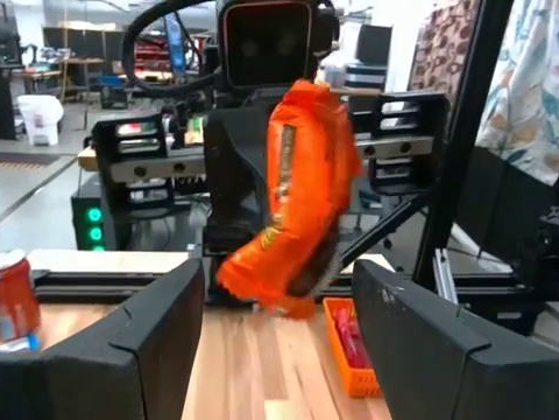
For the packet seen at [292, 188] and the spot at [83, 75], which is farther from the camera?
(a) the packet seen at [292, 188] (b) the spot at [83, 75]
(b)
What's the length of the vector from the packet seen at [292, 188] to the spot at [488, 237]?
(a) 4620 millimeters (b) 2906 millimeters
(b)
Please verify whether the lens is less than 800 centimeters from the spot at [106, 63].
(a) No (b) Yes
(b)
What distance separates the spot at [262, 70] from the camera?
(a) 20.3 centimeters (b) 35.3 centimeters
(a)
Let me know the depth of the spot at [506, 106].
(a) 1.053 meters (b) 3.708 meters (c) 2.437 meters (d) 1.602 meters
(c)
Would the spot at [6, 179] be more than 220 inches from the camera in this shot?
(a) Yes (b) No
(b)
